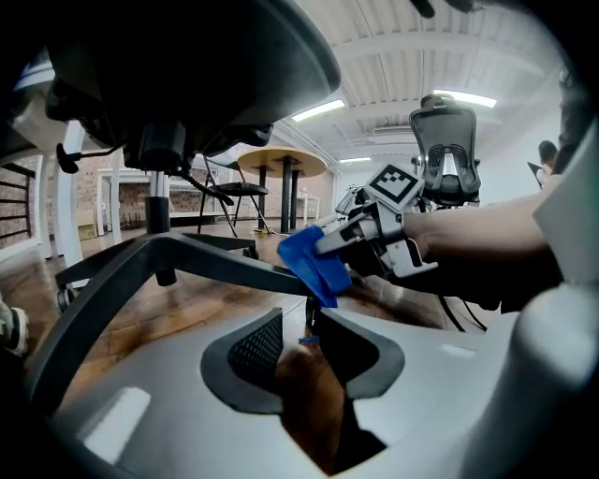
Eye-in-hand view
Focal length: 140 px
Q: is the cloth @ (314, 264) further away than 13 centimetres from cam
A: yes
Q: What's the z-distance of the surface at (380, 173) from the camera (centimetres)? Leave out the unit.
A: 17.7
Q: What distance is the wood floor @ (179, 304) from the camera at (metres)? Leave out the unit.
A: 0.250
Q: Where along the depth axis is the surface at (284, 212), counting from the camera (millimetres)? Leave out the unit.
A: 1374
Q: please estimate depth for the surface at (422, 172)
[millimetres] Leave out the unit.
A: 855
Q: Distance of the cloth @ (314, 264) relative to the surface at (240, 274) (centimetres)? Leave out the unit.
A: 11.7
